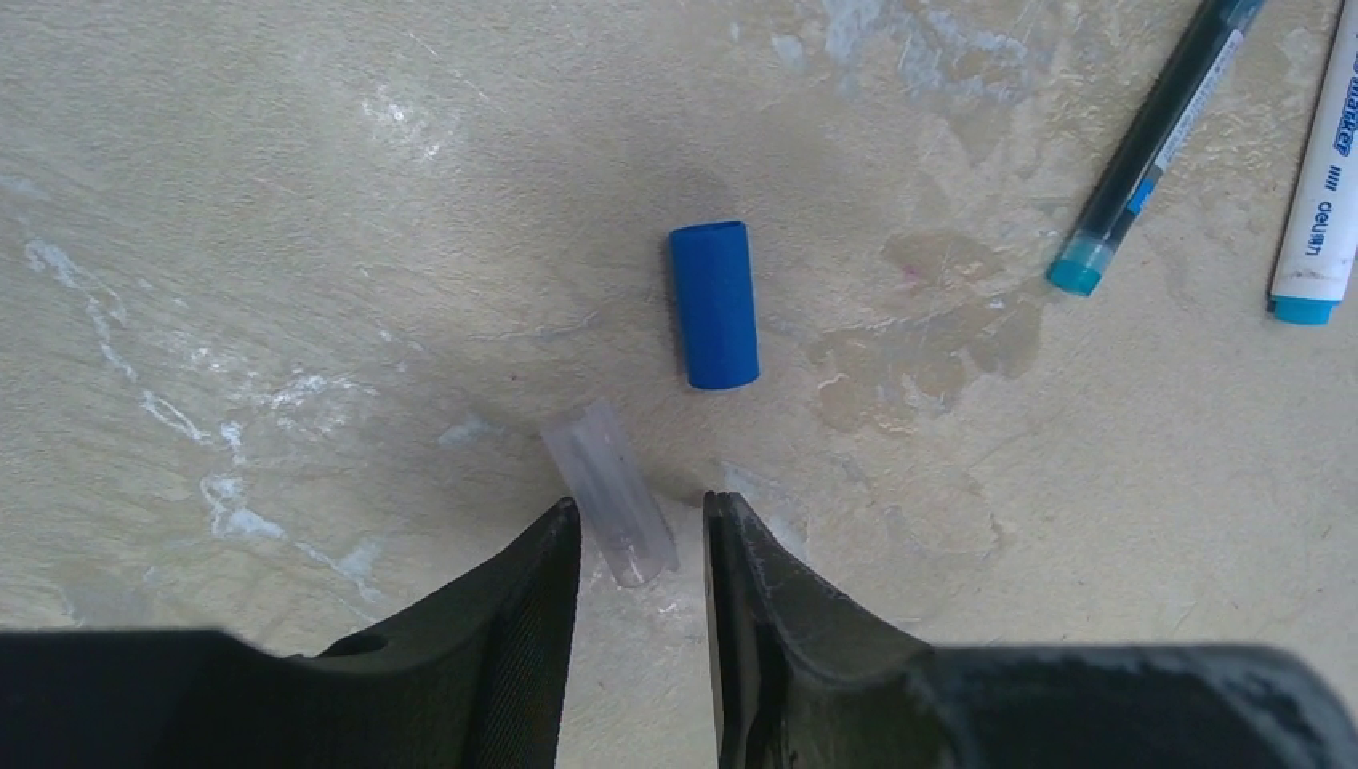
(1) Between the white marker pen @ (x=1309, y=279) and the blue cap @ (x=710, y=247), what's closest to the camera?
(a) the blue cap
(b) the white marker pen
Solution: a
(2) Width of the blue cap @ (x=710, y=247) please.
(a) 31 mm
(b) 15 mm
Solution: b
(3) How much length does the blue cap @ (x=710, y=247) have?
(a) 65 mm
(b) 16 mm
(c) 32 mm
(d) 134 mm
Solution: c
